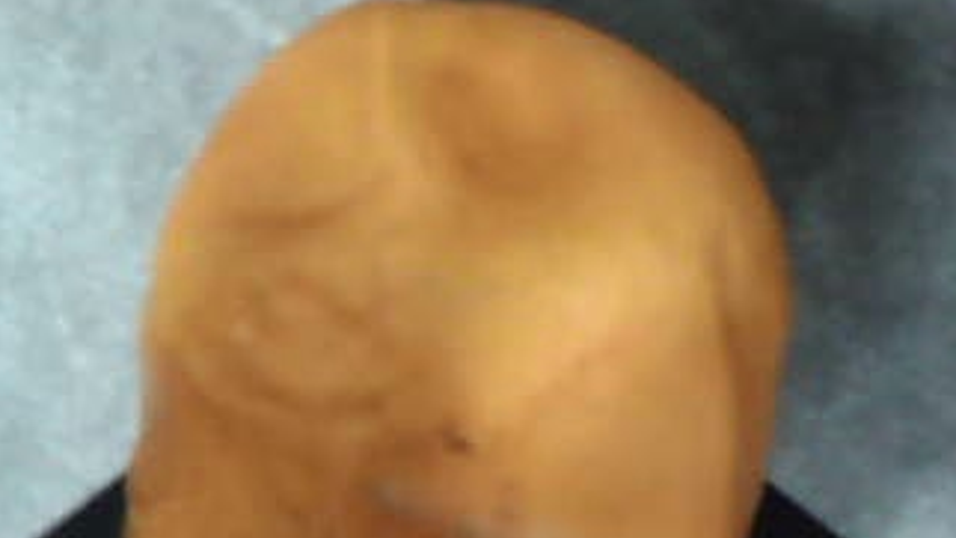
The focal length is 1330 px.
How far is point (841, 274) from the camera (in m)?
0.124
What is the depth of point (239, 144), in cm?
10.2
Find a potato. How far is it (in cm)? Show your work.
Position in the image: (458, 331)
Opposite edges: (141, 435), (762, 483)
Apparent span = sqrt((762 - 141)**2 + (483 - 435)**2) = 623 px
Real span ~ 4.4 cm
Distance from the camera = focal length * real span / apparent span = 1330 * 4.4 / 623 = 9.4 cm
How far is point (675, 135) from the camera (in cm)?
9.5
